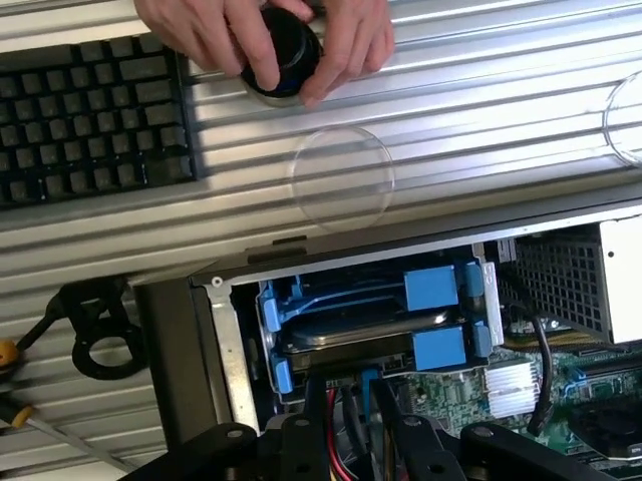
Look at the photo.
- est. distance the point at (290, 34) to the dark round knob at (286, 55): 1.6 cm
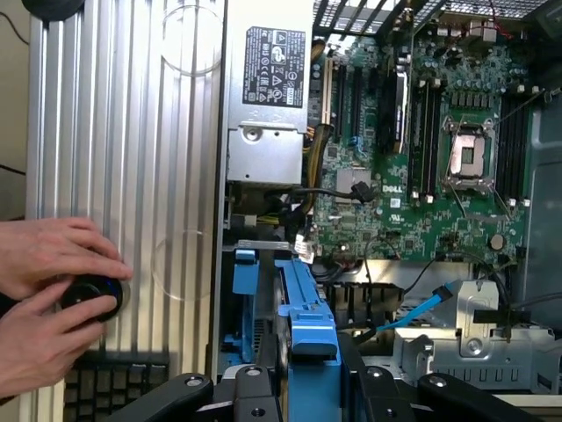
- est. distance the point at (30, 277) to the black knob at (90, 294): 6.3 cm
